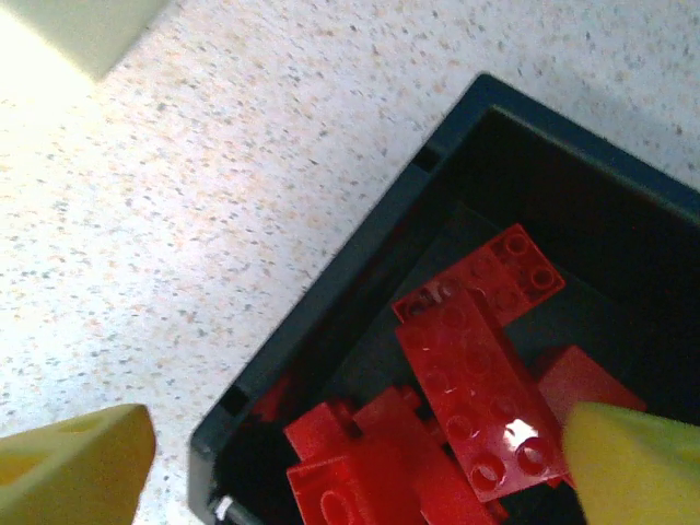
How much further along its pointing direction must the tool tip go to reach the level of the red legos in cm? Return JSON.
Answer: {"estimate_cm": 4.0}
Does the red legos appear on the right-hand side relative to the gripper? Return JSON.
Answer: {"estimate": true}
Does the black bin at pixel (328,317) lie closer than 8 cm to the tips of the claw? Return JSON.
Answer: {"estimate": true}
